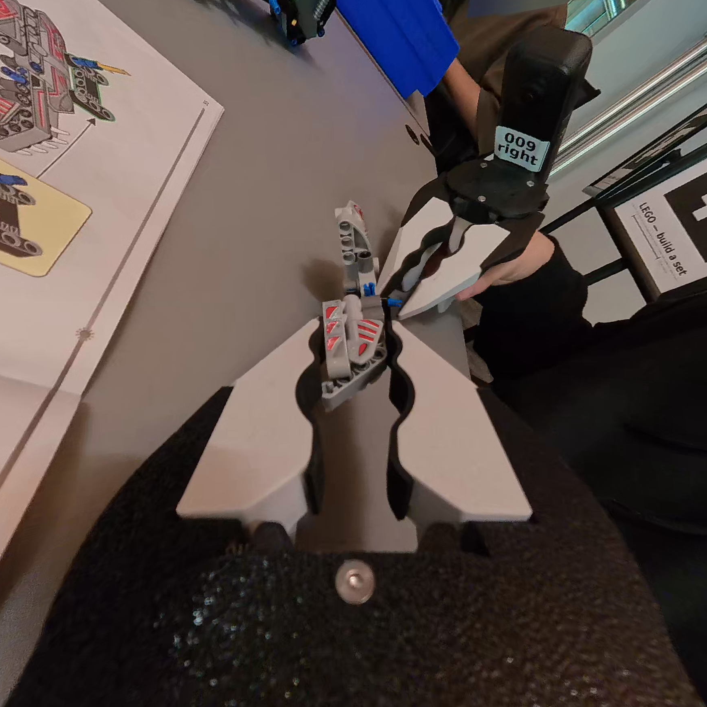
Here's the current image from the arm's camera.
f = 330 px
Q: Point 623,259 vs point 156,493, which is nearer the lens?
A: Point 156,493
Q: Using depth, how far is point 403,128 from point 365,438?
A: 48.6 centimeters
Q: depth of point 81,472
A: 9.4 centimeters
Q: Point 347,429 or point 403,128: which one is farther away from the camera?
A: Point 403,128
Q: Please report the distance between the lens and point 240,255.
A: 16.7 centimeters
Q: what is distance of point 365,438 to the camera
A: 18.1 centimeters
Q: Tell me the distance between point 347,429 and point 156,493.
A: 11.4 centimeters
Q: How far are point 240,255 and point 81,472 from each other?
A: 11.3 centimeters
